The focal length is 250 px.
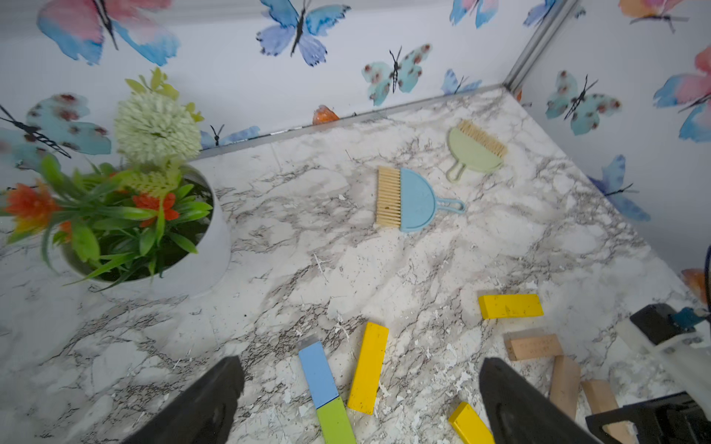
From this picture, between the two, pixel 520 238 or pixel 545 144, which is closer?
pixel 520 238

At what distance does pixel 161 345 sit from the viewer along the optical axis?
0.954 feet

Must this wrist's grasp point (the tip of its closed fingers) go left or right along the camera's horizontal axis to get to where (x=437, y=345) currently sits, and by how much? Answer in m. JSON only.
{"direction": "right", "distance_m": 0.107}

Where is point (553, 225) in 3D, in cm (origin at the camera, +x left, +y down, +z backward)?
(-35.7, -0.1, -45.7)

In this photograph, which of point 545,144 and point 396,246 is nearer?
point 396,246

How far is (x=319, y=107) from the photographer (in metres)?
0.480

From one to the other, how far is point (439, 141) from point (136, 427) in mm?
587

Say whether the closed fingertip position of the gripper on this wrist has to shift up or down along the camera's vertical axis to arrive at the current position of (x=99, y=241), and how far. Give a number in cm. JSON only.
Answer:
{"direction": "up", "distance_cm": 3.9}

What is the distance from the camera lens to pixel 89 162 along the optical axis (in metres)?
0.381

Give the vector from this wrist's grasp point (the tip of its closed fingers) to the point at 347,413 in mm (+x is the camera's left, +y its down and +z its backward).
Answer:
(13, 154, -195)

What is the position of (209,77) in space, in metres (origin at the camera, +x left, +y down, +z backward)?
(0.218, -0.204, -0.362)

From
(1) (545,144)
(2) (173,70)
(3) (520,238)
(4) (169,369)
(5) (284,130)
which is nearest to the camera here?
(4) (169,369)

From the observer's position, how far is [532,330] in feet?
1.206

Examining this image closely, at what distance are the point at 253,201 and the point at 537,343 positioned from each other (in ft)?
1.484

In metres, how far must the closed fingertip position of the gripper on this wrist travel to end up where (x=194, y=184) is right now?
0.235

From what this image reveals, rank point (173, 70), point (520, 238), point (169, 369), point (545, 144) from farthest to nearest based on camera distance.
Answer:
point (545, 144) > point (520, 238) > point (173, 70) > point (169, 369)

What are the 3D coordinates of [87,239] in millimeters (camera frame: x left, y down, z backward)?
(185, 8, -169)

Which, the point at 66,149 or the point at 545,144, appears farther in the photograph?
the point at 545,144

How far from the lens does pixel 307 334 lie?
0.319m

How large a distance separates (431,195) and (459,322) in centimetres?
19.6

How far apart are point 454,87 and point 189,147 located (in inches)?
22.86

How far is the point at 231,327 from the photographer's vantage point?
30.9 cm

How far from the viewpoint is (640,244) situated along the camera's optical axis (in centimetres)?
47.1

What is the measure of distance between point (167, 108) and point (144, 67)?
0.585 ft

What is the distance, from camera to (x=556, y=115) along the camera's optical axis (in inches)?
23.35

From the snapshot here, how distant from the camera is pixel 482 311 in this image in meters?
0.363

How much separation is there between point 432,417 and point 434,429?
0.011m
